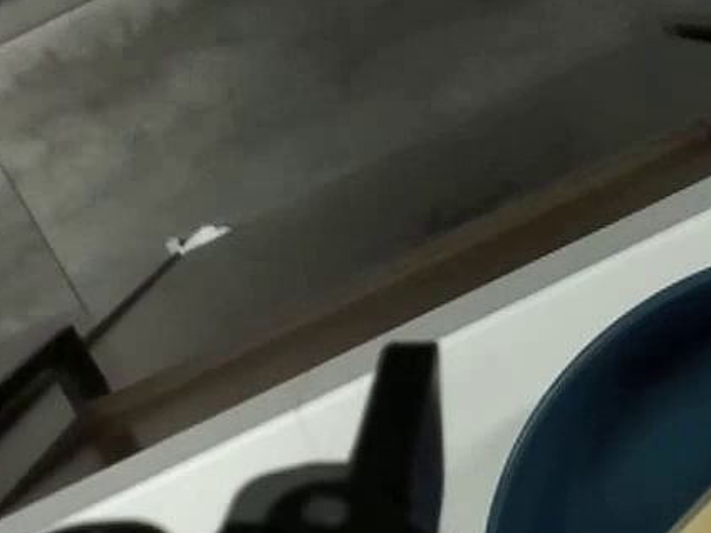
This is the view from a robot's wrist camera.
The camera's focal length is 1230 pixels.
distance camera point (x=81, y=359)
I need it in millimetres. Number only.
687

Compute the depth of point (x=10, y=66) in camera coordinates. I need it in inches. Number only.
47.3

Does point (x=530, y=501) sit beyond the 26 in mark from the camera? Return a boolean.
false

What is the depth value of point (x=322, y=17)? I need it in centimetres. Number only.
117.0

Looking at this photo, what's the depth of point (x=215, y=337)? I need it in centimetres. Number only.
68.1

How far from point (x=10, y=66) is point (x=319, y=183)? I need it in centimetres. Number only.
30.1

